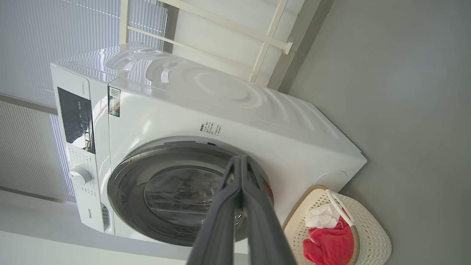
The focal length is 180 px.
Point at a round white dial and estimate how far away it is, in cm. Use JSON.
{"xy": [81, 177], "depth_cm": 49.2}
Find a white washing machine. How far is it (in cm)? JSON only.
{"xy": [160, 115], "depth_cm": 40.8}
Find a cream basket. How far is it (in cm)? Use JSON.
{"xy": [372, 249], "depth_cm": 37.7}
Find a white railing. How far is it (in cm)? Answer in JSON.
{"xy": [267, 38], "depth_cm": 114.6}
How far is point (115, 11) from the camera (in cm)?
109.3
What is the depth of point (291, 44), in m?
1.138
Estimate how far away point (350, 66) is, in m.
0.717
